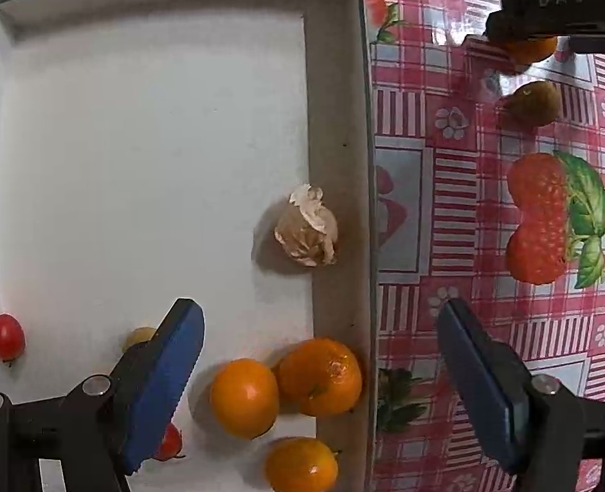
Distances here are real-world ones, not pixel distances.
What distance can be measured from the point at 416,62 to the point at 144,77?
142 millimetres

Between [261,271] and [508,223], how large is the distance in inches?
5.20

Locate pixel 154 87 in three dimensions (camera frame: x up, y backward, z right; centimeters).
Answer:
(7.8, -17.8, -7.6)

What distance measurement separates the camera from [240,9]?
0.580 feet

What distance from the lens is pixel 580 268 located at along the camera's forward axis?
19.7 centimetres

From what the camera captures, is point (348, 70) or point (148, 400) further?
point (348, 70)

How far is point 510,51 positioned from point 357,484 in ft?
0.809

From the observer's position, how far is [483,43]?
0.186 m

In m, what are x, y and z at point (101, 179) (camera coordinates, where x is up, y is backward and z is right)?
(0.031, -0.180, -0.102)

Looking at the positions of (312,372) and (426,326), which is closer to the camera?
(312,372)

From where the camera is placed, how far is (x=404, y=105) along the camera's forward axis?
187 mm

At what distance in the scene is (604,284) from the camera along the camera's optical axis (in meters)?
0.199

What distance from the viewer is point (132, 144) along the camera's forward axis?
0.589 feet

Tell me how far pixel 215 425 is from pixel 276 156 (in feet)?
0.462

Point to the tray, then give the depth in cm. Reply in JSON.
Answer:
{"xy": [7, 163], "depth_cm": 17.7}

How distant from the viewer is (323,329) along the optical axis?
0.620 feet

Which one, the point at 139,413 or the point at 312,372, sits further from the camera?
the point at 312,372

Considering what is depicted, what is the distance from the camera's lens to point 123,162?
0.180 metres
